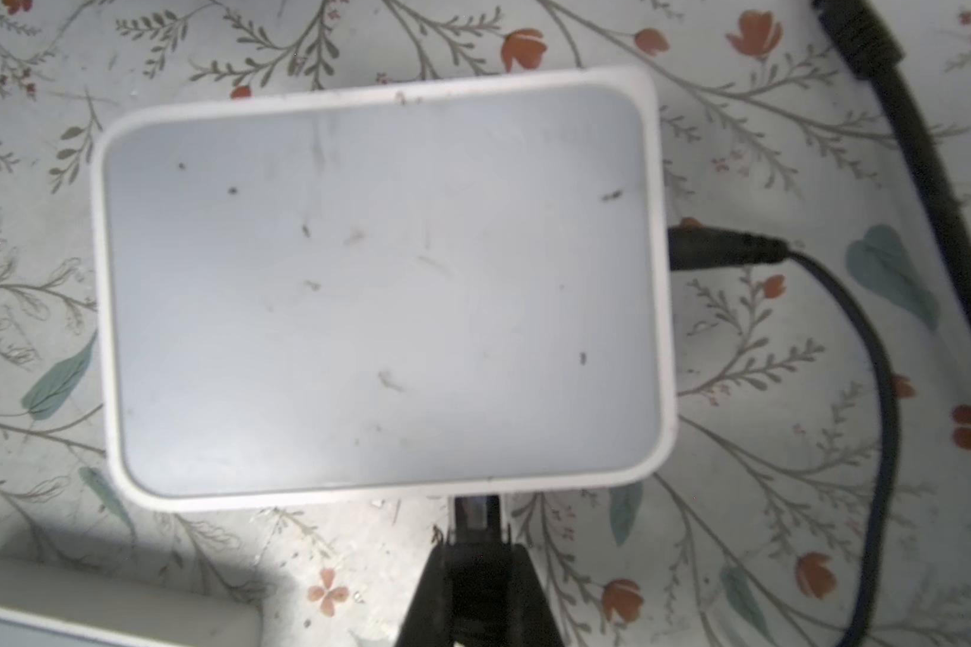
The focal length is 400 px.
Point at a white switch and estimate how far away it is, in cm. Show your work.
Location: (382, 286)
Edges: (97, 310), (670, 272)
Size in the image = √((670 − 97)² + (310 − 272)²) = 574 px
Actual size ≈ 10.9 cm
Distance = focal length × actual size ÷ size in the image = 400 × 10.9 ÷ 574 = 7.6 cm
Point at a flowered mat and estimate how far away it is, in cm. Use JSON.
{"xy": [765, 515], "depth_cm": 11.4}
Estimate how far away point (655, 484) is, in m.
0.118
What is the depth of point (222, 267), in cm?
7.7
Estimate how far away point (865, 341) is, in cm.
11.6
